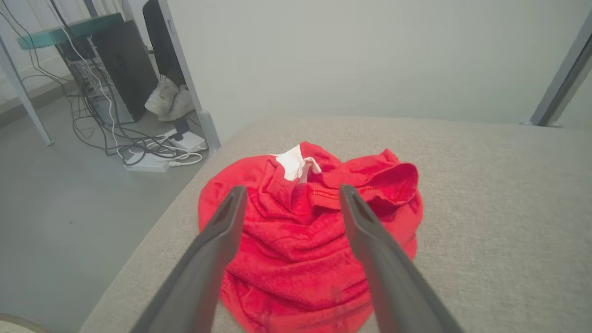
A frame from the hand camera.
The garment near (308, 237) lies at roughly 0.178 metres from the camera.
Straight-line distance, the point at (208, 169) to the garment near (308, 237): 0.232 metres.
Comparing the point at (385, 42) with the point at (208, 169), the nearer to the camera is the point at (208, 169).
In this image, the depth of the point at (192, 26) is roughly 0.620 metres.
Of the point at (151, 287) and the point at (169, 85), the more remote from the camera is the point at (169, 85).
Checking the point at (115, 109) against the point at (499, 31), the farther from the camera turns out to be the point at (115, 109).
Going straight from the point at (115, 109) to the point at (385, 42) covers 1.249 metres.
